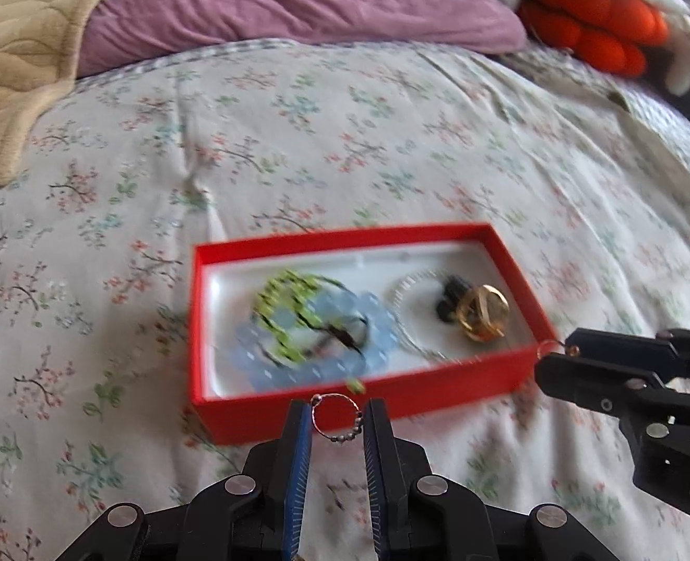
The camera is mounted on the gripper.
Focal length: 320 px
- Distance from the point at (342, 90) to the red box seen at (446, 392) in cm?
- Roughly 33.1 cm.
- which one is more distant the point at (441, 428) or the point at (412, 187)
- The point at (412, 187).
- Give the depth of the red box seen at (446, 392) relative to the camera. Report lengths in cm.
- Roughly 18.0 cm.
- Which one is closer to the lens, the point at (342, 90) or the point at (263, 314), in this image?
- The point at (263, 314).
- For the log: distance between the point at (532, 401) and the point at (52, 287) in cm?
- Roughly 34.6 cm.
